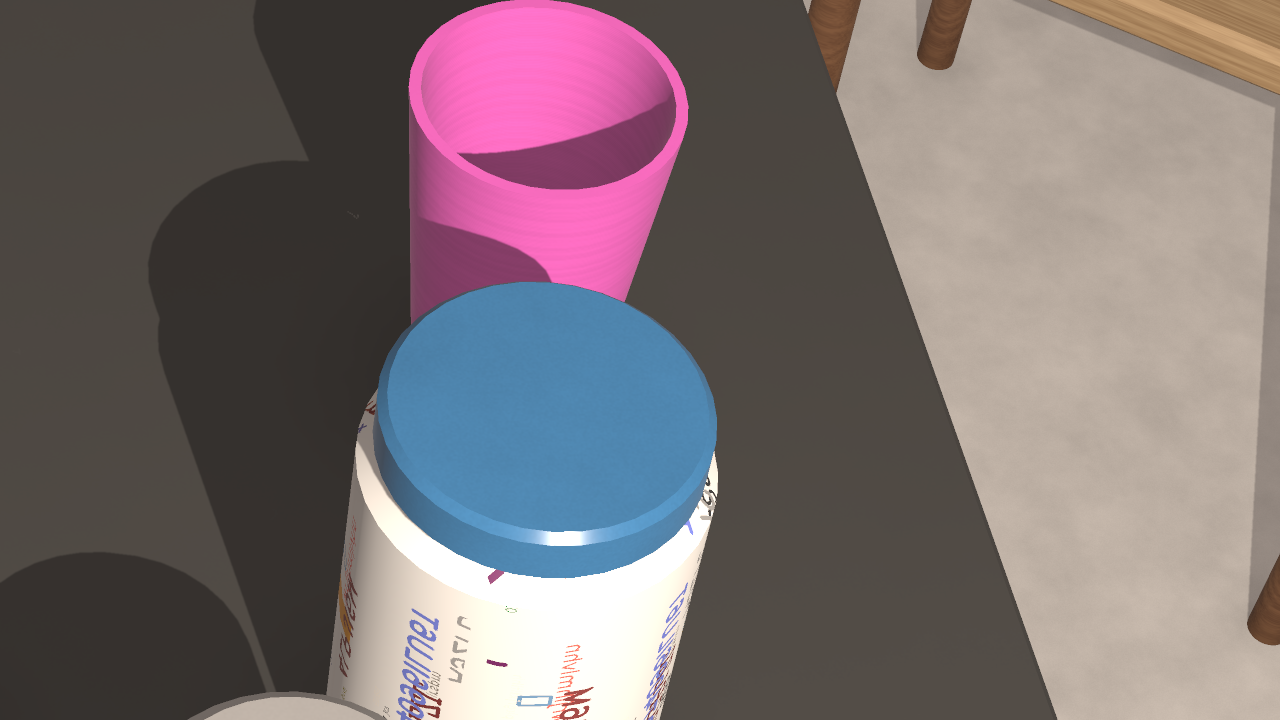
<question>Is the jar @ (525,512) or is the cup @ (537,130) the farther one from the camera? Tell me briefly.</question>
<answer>The cup is farther.</answer>
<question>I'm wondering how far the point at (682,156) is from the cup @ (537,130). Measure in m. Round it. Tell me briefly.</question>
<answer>About 0.11 m apart.</answer>
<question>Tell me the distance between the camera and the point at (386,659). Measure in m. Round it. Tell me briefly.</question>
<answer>Estimated at 0.68 m.</answer>
